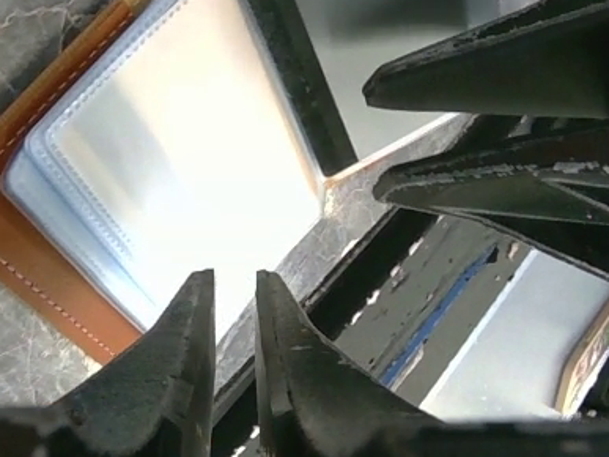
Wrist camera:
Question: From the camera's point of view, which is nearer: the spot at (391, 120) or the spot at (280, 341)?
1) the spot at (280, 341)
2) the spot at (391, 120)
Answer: 1) the spot at (280, 341)

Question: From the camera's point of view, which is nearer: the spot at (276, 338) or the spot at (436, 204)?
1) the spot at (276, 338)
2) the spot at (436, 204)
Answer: 1) the spot at (276, 338)

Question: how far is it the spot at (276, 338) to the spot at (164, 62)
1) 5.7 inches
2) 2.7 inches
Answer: 2) 2.7 inches

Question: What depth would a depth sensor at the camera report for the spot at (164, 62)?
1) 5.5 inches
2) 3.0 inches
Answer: 1) 5.5 inches

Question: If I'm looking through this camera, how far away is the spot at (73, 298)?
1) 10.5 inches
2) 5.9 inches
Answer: 2) 5.9 inches

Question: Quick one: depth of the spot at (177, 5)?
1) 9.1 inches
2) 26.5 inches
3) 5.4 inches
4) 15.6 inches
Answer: 3) 5.4 inches

